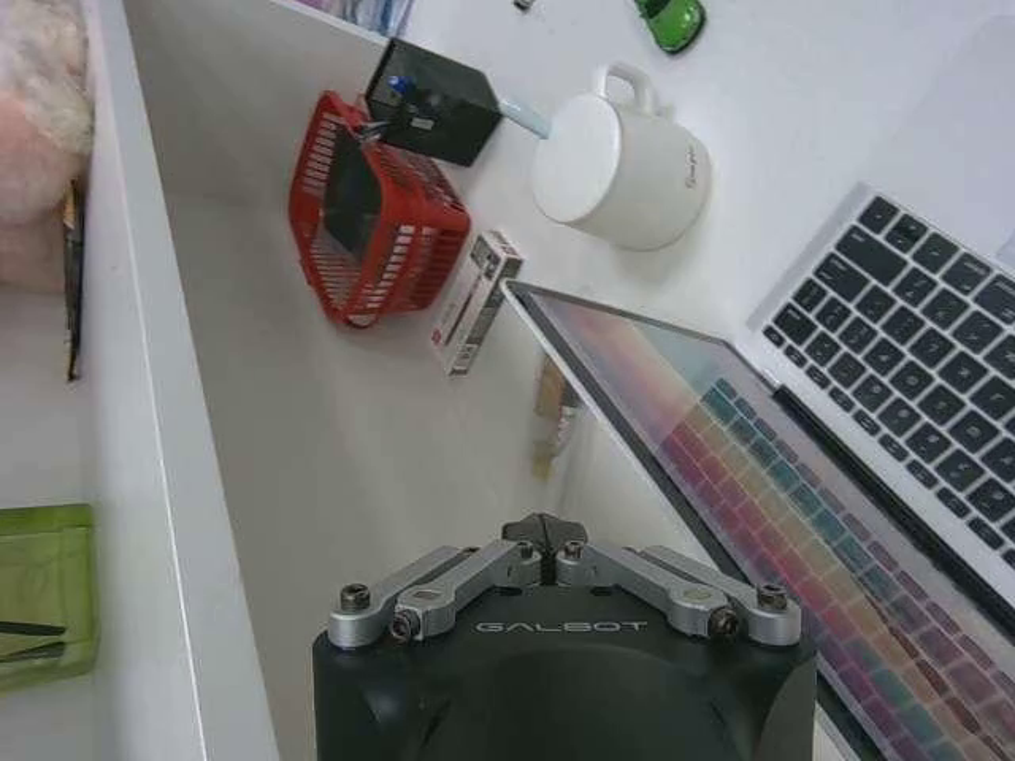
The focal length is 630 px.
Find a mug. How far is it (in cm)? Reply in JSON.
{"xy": [620, 167], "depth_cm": 38.8}
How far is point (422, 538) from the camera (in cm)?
54.3
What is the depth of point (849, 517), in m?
0.292
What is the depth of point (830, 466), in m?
0.336
